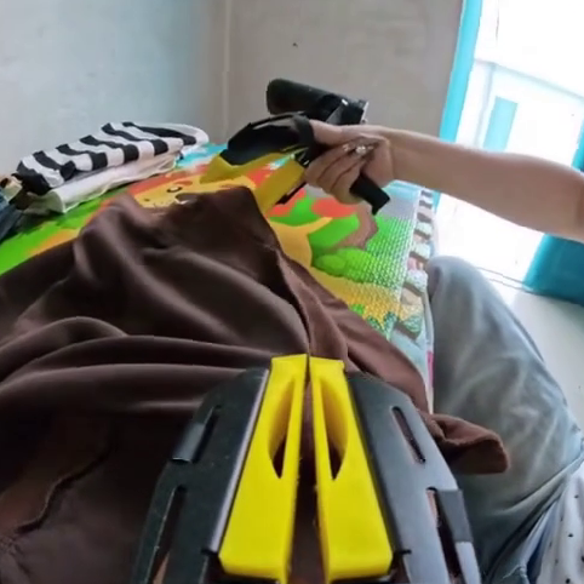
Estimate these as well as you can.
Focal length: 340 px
<question>So how far away from us is the surface at (564, 325) in this picture?
a. 290 centimeters
b. 157 centimeters</question>
<answer>b</answer>
<question>Length of the straight line joining the surface at (555, 477) and the surface at (362, 56)?
a. 104 centimeters
b. 213 centimeters</question>
<answer>b</answer>
<question>How far is the surface at (362, 56) from where the picture was taken?
a. 173 centimeters
b. 106 centimeters
c. 65 centimeters</question>
<answer>a</answer>
<question>Say which is nearer to the lens: the surface at (148, 144) or the surface at (423, 525).
a. the surface at (423, 525)
b. the surface at (148, 144)</question>
<answer>a</answer>
<question>ok so the surface at (433, 276) and the surface at (210, 68), which one is further away from the camera in this shot
a. the surface at (210, 68)
b. the surface at (433, 276)</question>
<answer>a</answer>
